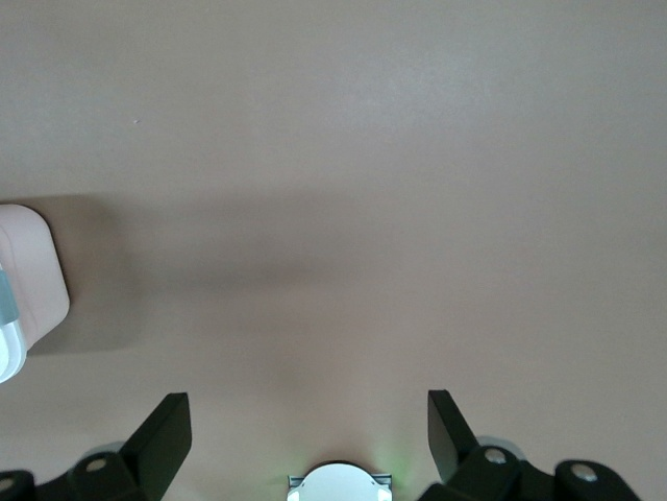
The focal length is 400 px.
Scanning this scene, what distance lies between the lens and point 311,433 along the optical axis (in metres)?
0.69

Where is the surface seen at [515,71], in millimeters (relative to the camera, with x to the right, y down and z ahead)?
(235, -237, 525)

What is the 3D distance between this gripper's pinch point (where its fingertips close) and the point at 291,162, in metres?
0.45

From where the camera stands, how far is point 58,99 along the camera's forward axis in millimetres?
550

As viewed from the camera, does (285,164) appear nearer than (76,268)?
Yes

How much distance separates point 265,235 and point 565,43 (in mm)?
475

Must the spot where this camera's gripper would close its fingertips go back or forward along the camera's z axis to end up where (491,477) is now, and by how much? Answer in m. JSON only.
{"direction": "back", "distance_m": 0.068}

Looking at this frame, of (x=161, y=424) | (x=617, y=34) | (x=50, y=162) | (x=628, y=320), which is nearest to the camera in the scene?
(x=161, y=424)

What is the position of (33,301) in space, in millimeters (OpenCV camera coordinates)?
(-400, 65, 529)

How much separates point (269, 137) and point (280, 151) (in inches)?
0.98

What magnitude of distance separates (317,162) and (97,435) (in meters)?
0.62

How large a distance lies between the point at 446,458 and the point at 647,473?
0.83 metres

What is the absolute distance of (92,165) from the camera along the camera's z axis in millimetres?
574

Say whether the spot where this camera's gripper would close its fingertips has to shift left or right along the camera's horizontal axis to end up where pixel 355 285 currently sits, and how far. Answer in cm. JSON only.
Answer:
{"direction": "right", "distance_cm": 4.1}

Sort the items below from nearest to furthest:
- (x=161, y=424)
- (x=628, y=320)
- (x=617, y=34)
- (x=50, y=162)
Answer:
(x=161, y=424) → (x=617, y=34) → (x=50, y=162) → (x=628, y=320)

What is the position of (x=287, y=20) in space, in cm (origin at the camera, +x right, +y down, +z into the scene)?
(-6.3, -29.8, 51.5)

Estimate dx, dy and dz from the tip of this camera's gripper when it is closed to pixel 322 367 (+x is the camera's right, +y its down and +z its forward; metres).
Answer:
(-0.011, 0.128, 0.492)

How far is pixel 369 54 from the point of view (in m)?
0.52

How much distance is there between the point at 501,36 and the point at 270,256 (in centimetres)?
43.1

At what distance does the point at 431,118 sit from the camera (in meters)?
0.54

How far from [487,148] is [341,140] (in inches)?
7.93

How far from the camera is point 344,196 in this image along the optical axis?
1.895ft

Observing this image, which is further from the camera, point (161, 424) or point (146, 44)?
point (146, 44)

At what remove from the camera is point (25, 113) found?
21.89 inches

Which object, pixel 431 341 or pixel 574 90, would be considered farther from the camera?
pixel 431 341

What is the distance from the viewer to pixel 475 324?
24.69 inches

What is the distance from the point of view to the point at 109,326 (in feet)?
2.12
